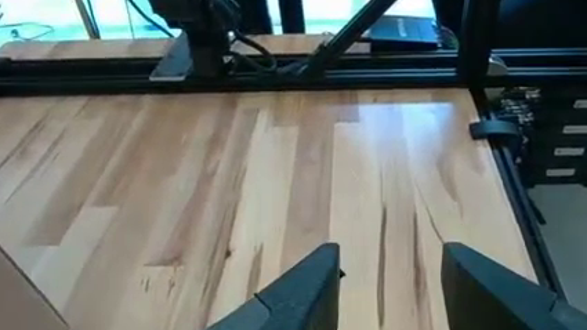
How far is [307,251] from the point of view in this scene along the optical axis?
41.2cm

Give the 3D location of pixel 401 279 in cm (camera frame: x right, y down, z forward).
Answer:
(9.4, 10.0, 37.6)

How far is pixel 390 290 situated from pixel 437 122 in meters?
0.26

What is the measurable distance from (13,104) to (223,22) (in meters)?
0.34

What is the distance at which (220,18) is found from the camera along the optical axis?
58.9 cm

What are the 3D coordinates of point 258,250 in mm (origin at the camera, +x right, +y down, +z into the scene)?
(-31, 80, 420)

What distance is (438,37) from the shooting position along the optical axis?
0.64m

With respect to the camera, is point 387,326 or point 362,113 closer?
point 387,326

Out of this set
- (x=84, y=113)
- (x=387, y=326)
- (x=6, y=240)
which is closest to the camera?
(x=387, y=326)

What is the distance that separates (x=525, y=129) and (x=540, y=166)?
0.261 ft

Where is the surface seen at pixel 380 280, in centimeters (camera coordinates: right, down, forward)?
(7.6, 10.1, 37.8)

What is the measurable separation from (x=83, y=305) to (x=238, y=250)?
135 millimetres

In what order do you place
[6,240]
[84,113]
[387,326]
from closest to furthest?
[387,326], [6,240], [84,113]

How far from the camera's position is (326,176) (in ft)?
1.61

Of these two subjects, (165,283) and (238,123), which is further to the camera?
(238,123)

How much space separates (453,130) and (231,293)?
1.065 ft

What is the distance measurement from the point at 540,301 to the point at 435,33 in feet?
2.10

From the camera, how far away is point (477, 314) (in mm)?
80

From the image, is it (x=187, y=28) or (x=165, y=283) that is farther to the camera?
(x=187, y=28)

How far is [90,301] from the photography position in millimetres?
402

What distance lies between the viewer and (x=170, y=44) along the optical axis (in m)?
0.76

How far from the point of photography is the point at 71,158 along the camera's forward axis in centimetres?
57.4

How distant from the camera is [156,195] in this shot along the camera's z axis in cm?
50.3
